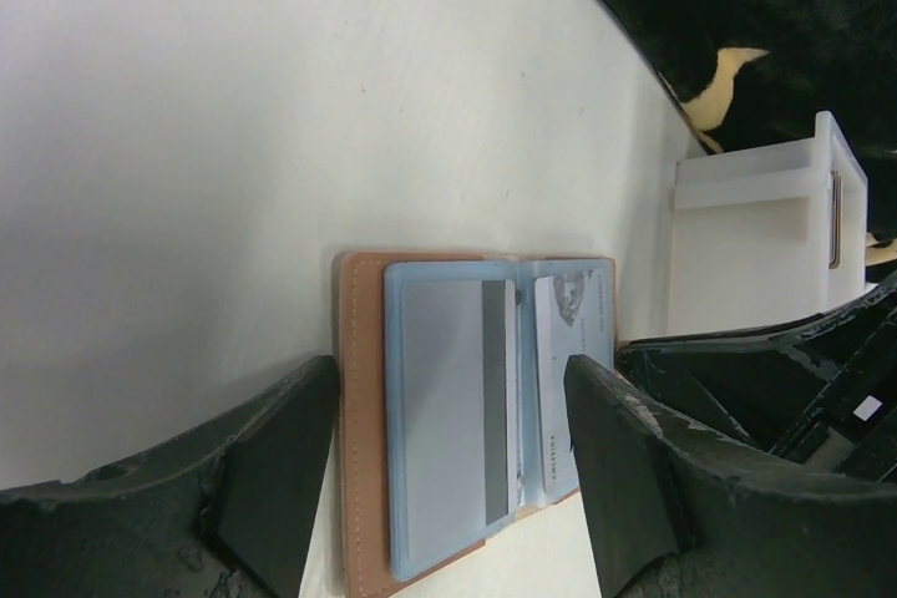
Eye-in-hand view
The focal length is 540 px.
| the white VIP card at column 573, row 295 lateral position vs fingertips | Right: 5.1cm |
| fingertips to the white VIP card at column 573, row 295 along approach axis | 6.1cm |
